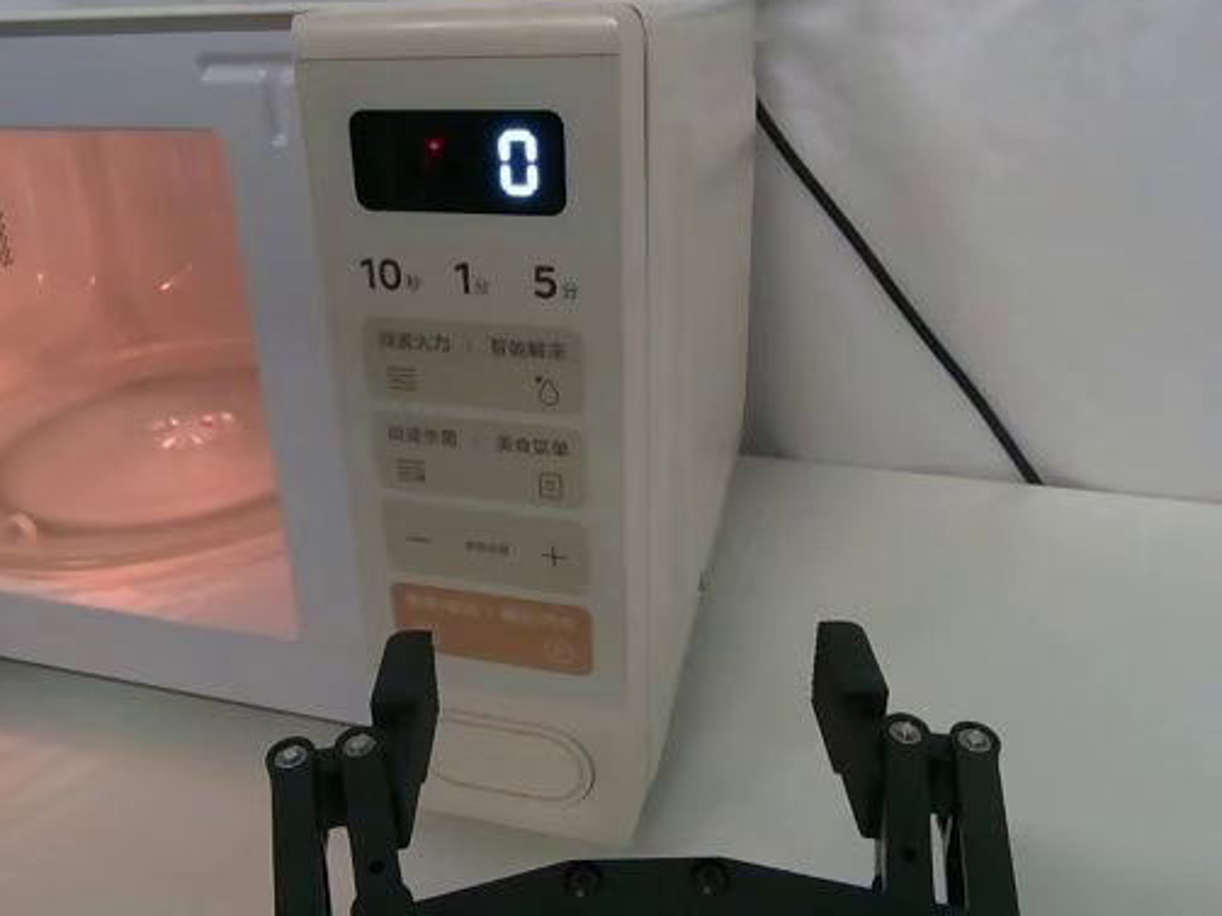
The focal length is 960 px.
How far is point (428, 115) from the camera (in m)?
0.220
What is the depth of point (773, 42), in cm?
47.0
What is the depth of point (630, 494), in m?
0.243
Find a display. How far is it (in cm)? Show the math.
Location: (421, 161)
Opposite edges: (456, 213), (458, 113)
Size in pixels = √((458 - 456)² + (213 - 113)²) = 100 px
True size ≈ 2.3 cm
Distance from the camera = focal length × true size / size in pixels = 960 × 2.3 / 100 = 22.1 cm
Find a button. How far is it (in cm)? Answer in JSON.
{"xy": [496, 756], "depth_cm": 28.4}
